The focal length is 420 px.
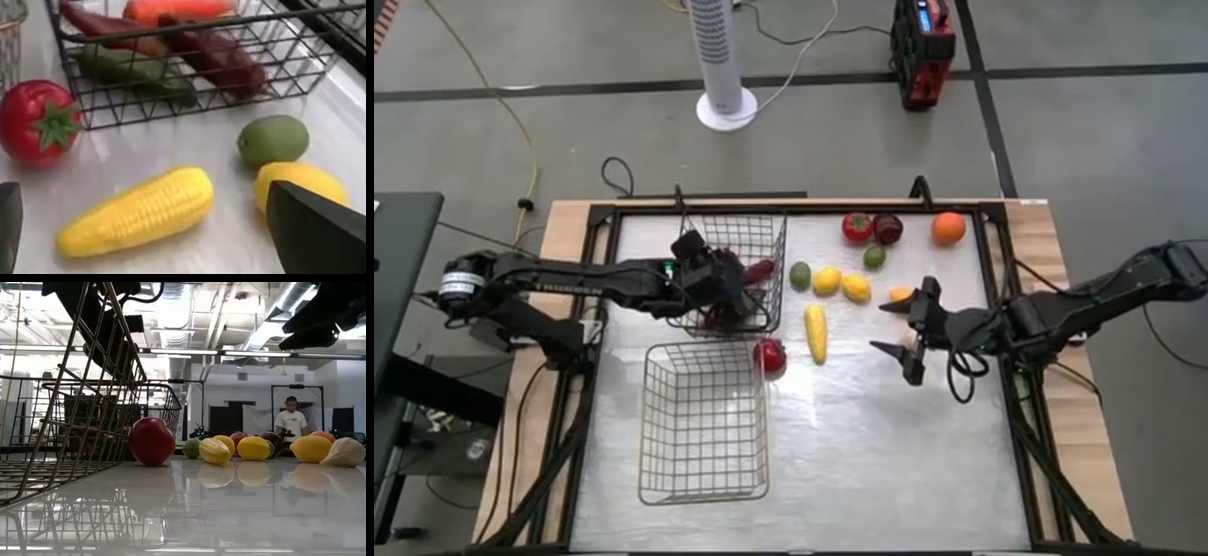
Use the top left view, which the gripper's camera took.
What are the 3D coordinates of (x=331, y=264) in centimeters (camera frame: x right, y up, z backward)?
(2.8, -2.4, -8.7)

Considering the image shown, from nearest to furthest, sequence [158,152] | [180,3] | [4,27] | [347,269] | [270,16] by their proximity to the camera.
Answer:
1. [347,269]
2. [4,27]
3. [270,16]
4. [158,152]
5. [180,3]

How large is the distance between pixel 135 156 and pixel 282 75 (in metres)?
0.204

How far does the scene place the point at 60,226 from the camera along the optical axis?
0.316 meters

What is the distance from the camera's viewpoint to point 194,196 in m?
0.310

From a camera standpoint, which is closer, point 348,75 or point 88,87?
point 88,87

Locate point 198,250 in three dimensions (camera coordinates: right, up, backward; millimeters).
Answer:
(10, -85, -324)

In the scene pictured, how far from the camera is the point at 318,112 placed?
0.452 metres

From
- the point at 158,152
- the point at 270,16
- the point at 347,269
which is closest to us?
the point at 347,269

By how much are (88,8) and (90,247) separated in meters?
0.352

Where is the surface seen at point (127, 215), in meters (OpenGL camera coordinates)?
(-0.040, -0.055, -0.294)

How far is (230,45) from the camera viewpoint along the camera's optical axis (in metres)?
0.429

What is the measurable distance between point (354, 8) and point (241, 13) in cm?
23.1

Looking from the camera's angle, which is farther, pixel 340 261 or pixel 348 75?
pixel 348 75

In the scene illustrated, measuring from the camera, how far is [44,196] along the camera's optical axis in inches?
13.04

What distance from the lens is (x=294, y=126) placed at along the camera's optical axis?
0.372 m

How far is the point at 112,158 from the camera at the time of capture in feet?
1.214

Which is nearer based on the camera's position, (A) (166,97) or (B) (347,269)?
(B) (347,269)

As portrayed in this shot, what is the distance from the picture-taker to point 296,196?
100 millimetres

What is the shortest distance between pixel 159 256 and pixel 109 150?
0.109 m

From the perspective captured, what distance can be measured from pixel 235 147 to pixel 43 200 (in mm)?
180

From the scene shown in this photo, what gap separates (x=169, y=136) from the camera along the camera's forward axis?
15.71 inches

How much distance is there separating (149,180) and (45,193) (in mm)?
91
